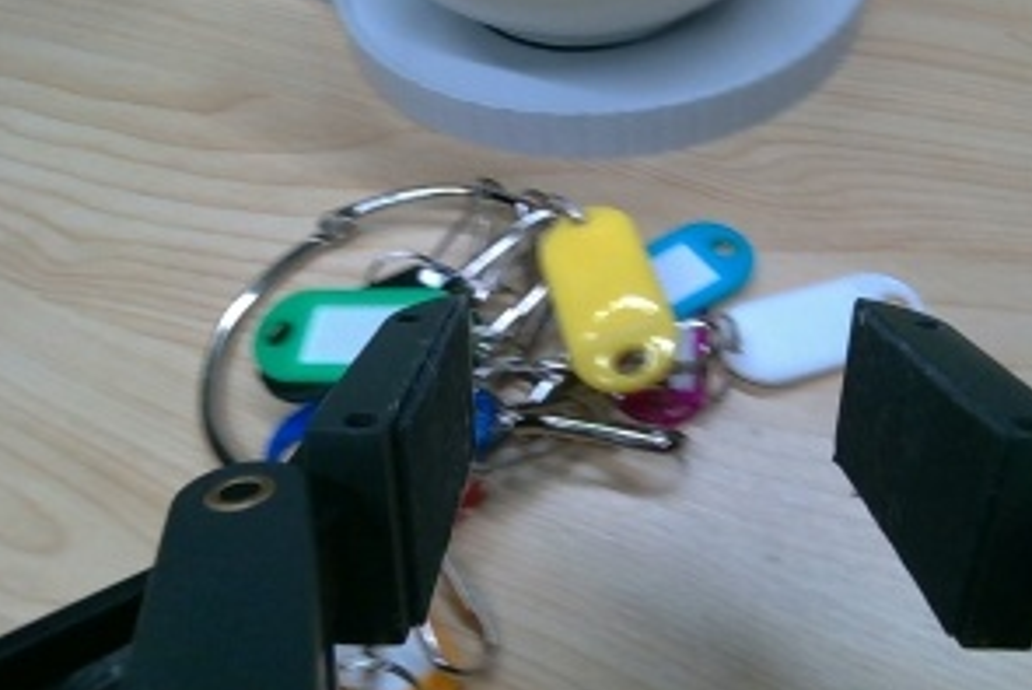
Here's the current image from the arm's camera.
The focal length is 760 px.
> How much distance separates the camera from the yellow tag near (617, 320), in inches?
5.8 in
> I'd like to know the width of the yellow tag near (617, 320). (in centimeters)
2.0 cm
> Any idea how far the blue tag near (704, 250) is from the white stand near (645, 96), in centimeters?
4.9 cm
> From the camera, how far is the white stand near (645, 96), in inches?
7.8 in
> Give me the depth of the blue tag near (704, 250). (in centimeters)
17.7 cm
